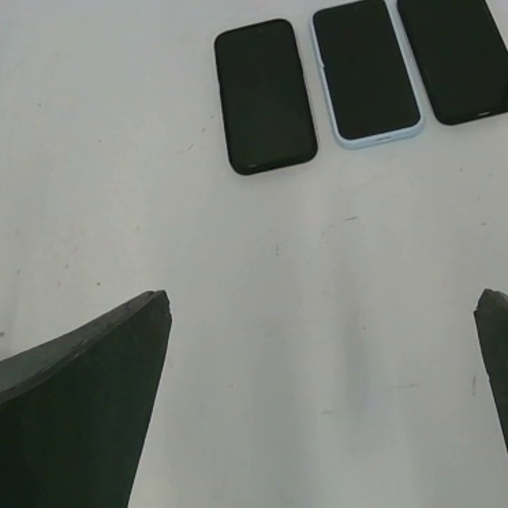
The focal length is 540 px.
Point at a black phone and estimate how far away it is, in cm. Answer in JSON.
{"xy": [366, 79], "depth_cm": 45.7}
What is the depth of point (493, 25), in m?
0.47
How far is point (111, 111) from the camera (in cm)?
48.7
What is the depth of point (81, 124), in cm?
48.5
